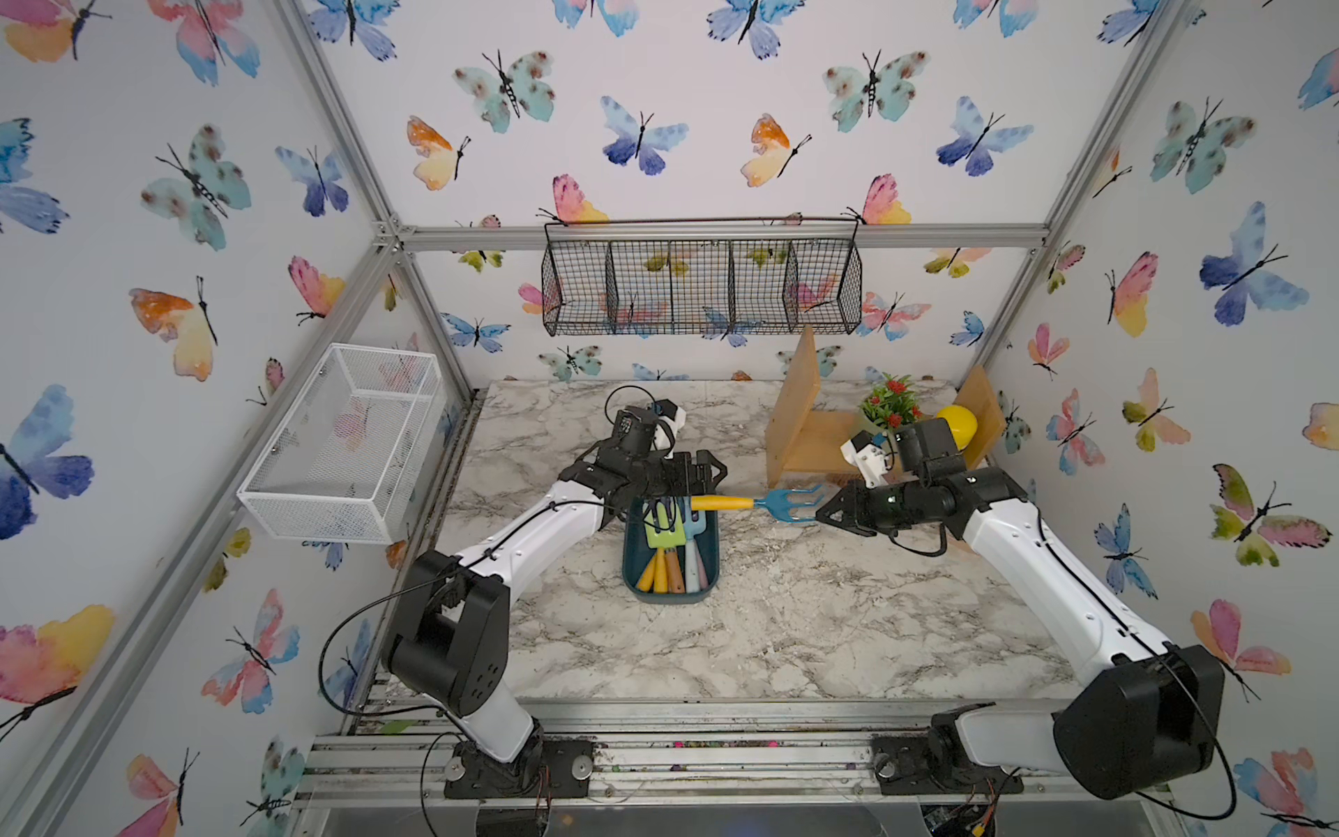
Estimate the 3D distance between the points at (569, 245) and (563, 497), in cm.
54.6
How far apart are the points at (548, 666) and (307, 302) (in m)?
0.67
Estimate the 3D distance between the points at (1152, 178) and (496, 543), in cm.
101.5
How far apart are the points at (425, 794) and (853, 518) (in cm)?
69.9
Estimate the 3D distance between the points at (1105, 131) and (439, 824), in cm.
140.6
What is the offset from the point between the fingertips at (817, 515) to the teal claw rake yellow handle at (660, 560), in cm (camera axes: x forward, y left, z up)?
11.9, 24.6, -9.5
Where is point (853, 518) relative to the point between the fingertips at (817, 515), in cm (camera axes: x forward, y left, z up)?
-10.9, -2.1, 1.1
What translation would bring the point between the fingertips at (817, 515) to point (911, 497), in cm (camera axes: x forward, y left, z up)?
-13.7, -8.5, 4.2
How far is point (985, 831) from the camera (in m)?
0.71
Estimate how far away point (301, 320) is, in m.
0.78
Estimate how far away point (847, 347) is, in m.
1.20
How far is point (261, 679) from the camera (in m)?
0.69
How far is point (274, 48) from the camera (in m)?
0.71
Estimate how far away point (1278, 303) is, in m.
0.59
